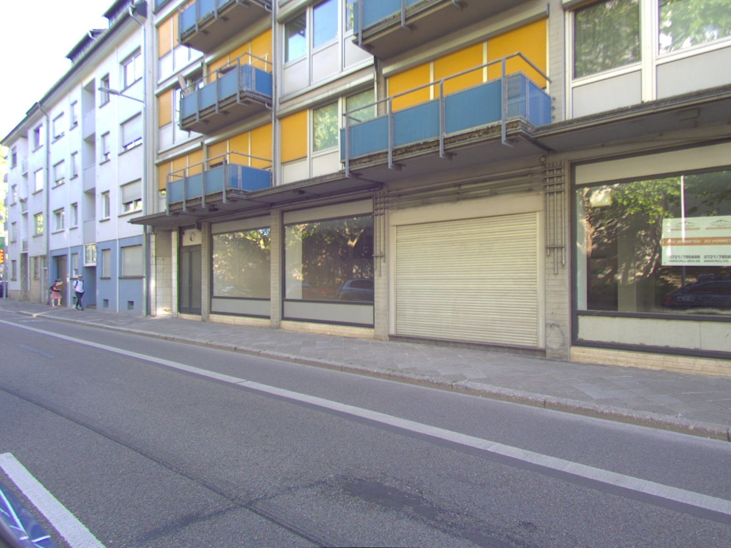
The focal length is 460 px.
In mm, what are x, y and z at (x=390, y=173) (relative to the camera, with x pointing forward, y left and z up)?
(9464, -523, 2033)

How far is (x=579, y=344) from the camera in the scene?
7786mm

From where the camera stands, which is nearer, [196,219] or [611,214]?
[611,214]

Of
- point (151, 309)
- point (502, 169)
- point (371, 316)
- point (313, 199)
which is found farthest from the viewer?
point (151, 309)

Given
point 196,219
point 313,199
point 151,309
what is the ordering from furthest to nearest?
point 151,309
point 196,219
point 313,199

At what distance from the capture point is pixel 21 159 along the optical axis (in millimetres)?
34132

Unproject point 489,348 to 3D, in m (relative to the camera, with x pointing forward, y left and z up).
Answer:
(8.80, -2.39, -1.39)

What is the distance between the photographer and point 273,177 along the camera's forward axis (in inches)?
517

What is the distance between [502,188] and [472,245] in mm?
1217

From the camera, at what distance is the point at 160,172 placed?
1839 cm

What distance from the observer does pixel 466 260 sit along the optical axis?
362 inches

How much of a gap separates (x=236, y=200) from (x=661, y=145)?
9729 millimetres

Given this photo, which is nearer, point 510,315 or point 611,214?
point 510,315

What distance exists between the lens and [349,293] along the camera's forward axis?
21.0 m

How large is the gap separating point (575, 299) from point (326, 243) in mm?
13410

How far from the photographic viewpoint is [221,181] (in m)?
12.5

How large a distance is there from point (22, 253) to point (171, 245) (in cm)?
2323

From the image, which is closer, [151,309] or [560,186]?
[560,186]

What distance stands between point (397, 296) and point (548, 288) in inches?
135

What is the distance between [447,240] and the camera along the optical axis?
9.48 m

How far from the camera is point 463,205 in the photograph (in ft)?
30.3

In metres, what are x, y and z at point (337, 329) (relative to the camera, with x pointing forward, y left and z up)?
(11.59, 0.72, -1.38)

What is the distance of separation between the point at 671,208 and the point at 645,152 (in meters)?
7.09
